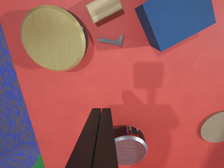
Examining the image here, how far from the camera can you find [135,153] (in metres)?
0.26

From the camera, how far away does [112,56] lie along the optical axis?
0.21 metres

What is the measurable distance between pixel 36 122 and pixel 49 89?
0.09m

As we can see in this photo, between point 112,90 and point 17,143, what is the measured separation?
5.562 ft

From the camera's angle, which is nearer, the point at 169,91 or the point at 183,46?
the point at 183,46

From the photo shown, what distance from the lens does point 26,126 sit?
132.5 cm

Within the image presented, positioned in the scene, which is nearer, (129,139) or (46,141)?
(129,139)

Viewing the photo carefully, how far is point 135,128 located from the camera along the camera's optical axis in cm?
27.0

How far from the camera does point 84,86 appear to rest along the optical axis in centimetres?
23.6

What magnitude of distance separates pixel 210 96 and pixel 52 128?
32.5 cm

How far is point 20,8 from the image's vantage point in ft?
0.60

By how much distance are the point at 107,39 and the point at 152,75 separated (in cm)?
9.9

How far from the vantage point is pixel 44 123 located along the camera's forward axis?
0.27m

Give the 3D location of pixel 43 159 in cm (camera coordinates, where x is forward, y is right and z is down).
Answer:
(31.8, -16.8, 18.4)

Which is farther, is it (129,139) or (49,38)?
(129,139)

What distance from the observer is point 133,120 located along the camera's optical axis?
0.27 m

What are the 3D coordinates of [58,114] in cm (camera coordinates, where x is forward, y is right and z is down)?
(26.2, -10.8, 6.2)
